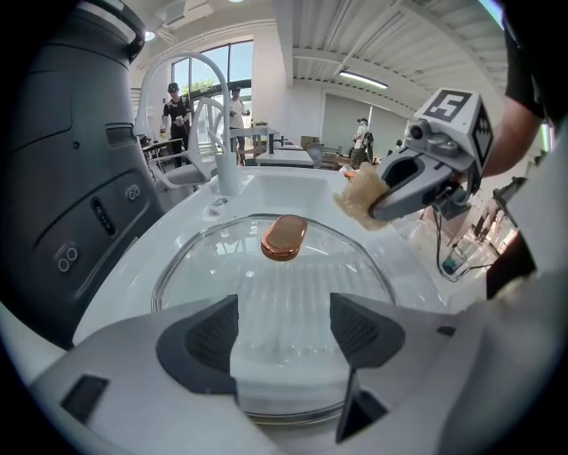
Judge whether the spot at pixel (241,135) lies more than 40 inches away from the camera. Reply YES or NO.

YES

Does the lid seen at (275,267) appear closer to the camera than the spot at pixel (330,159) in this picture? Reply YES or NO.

YES

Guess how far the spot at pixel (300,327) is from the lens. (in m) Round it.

0.14 metres

